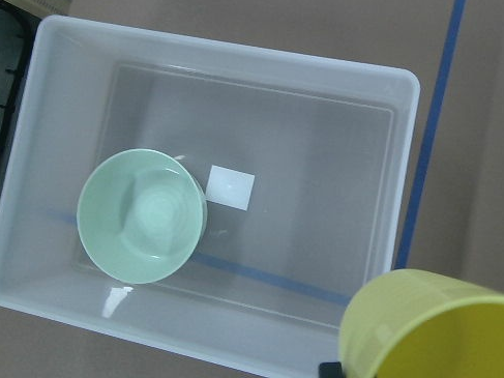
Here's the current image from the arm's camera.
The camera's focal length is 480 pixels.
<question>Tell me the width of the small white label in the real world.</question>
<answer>4.4 cm</answer>
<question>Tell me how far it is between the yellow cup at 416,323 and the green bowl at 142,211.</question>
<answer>38.6 cm</answer>
